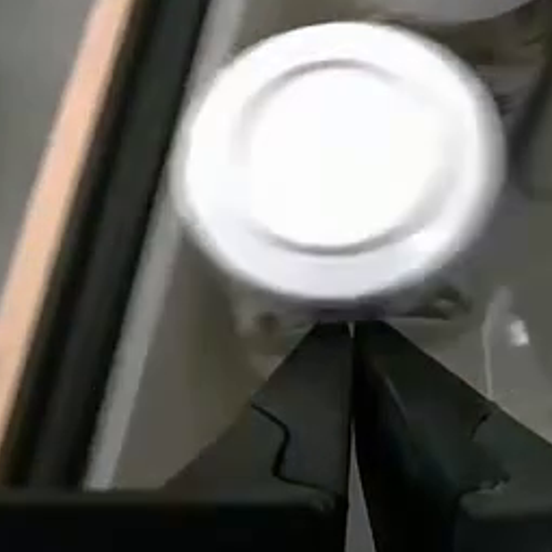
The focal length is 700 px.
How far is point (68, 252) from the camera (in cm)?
21.0
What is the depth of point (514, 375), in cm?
19.3
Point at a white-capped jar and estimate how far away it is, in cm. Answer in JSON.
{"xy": [336, 174], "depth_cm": 9.6}
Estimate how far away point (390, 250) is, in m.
0.093
